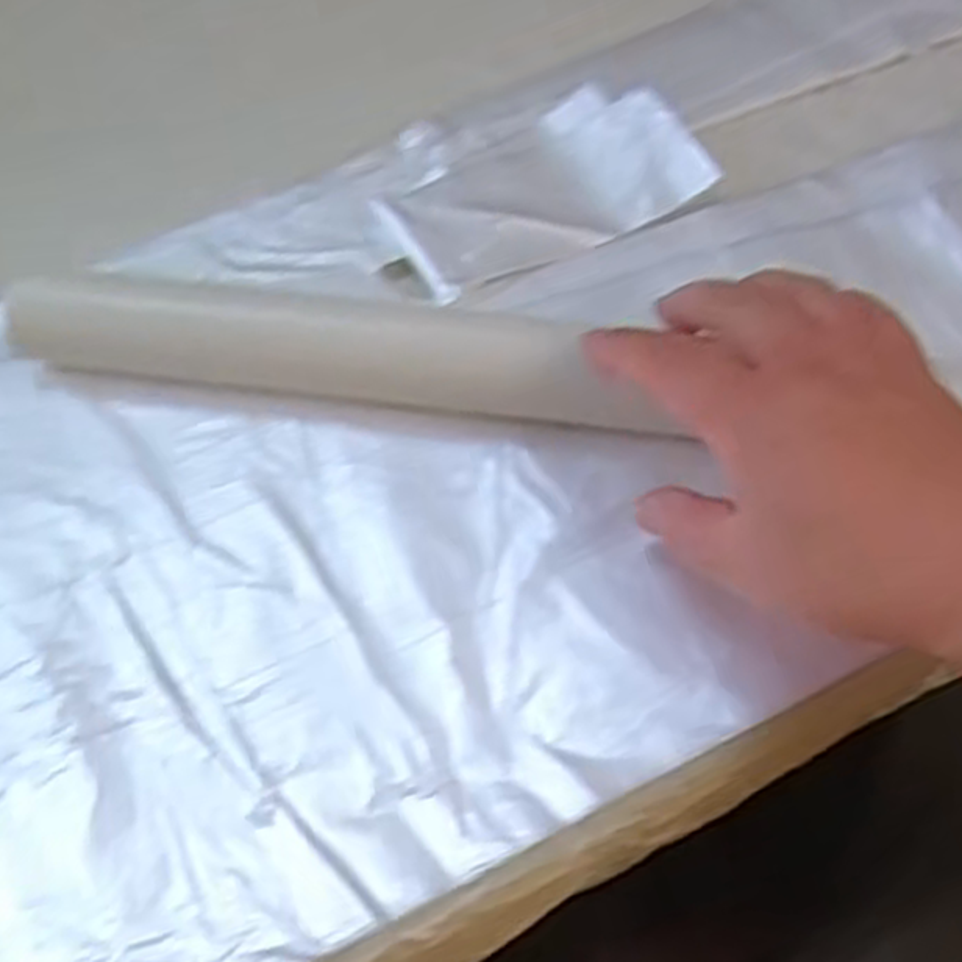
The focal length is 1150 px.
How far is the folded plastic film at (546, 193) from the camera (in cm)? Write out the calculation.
Endpoints: (410, 267), (682, 120)
Physical size: about 13.6 cm
Size in pixels = sqrt((682 - 410)^2 + (267 - 120)^2) = 309 px
Distance = focal length * physical size / size in pixels = 1150 * 13.6 / 309 = 50.6 cm
